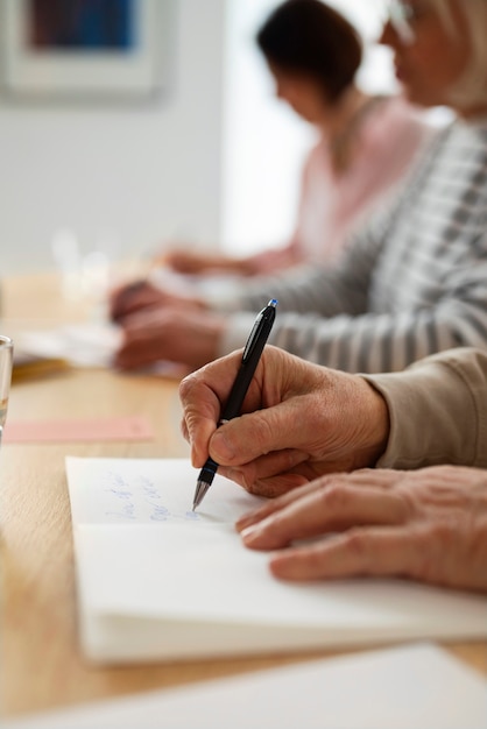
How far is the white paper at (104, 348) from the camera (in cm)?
142.9
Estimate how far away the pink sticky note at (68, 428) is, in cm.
92.7
